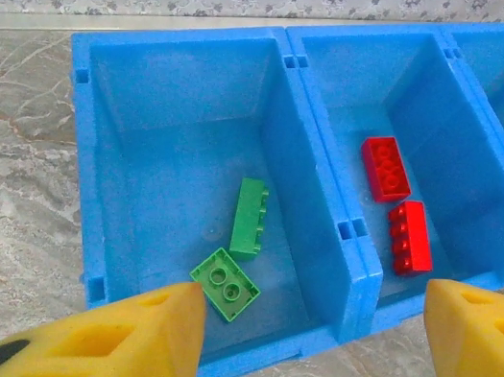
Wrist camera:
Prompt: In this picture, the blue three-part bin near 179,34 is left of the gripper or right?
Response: left

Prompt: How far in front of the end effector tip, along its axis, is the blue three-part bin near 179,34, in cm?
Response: 21.7 centimeters

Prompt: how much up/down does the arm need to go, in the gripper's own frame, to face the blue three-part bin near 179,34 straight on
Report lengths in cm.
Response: up 3.7 centimeters

